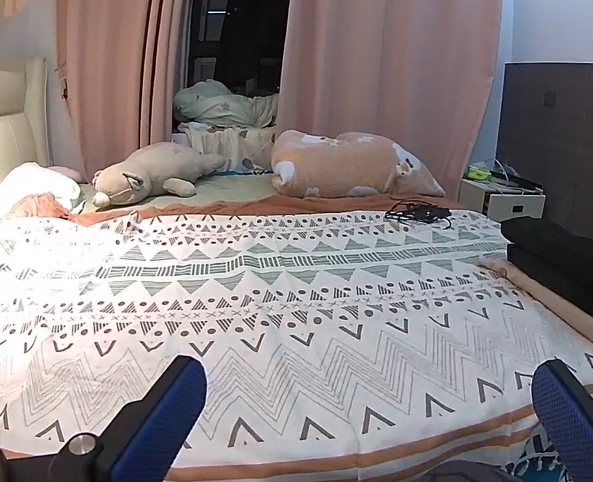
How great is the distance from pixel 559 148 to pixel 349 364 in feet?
6.116

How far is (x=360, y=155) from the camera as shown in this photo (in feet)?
4.700

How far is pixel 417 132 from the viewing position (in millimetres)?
1914

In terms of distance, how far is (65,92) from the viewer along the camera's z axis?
1.563 metres

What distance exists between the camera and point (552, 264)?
0.597 m

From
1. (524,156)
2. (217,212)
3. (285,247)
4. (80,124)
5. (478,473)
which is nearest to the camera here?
(478,473)

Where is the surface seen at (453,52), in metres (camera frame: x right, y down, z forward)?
(0.796, -1.012, 1.808)

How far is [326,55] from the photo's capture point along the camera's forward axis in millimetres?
1697

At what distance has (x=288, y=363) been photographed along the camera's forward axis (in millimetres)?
500

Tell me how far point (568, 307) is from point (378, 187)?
3.060 feet

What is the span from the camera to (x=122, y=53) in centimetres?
155.3

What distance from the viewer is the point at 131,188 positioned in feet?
4.254

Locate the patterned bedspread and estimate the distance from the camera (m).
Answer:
[240, 301], 0.672 m

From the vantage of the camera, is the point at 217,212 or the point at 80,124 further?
the point at 80,124

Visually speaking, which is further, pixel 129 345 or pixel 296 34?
pixel 296 34

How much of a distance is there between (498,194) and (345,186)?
869 mm

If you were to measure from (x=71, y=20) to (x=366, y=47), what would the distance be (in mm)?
1434

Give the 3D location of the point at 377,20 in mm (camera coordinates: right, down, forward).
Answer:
(346, -1058, 1655)
